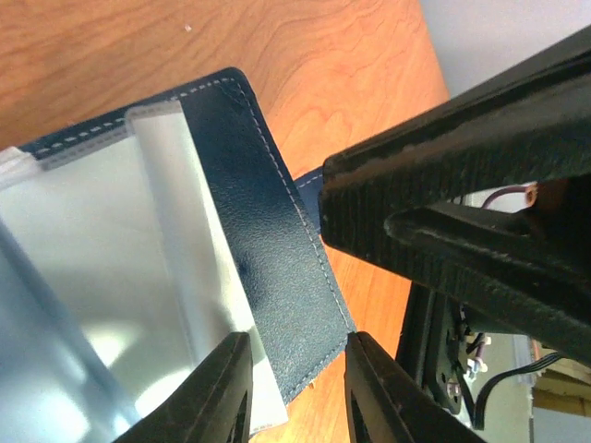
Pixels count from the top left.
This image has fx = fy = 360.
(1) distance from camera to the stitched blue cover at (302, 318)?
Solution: The stitched blue cover at (302, 318) sits 117 mm from the camera.
